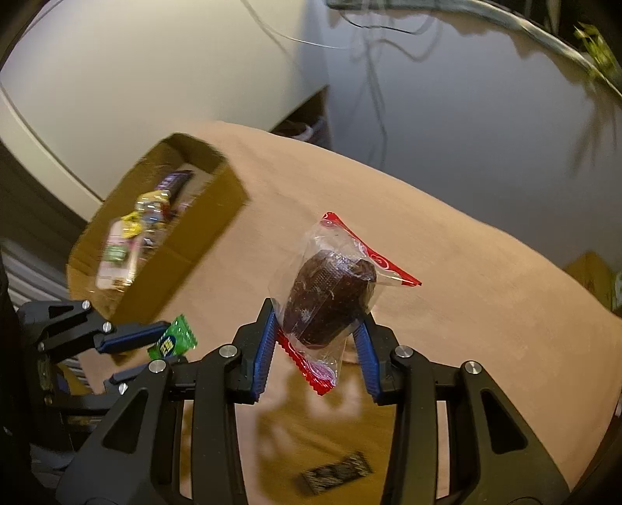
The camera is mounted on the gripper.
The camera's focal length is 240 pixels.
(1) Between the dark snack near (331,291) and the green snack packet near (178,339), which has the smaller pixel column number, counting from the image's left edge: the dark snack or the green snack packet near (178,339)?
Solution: The green snack packet.
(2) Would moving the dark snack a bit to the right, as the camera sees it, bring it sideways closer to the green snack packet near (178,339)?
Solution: No.
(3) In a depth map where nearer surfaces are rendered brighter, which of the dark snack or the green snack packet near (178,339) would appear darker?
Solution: The green snack packet.
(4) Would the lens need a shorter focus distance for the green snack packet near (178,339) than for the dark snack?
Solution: No.
